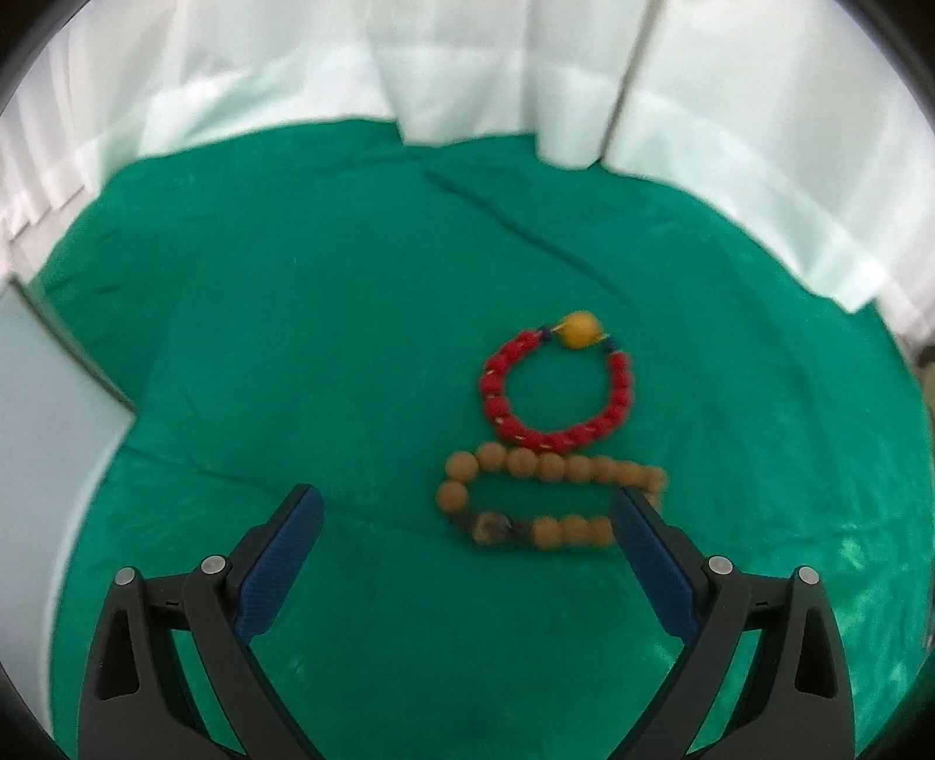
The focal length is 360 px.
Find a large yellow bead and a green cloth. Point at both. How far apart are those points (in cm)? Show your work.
Large yellow bead: at (579, 331), depth ~ 15.9 cm
Green cloth: at (293, 351), depth ~ 15.1 cm
Difference across the image ~ 13.1 cm
Depth difference = 15.9 - 15.1 = 0.8 cm
Distance = sqrt(difference across the image**2 + depth difference**2) = sqrt(13.1**2 + 0.8**2) = 13.1 cm
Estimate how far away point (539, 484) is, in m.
0.133
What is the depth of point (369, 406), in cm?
14.3
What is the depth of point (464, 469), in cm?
12.6
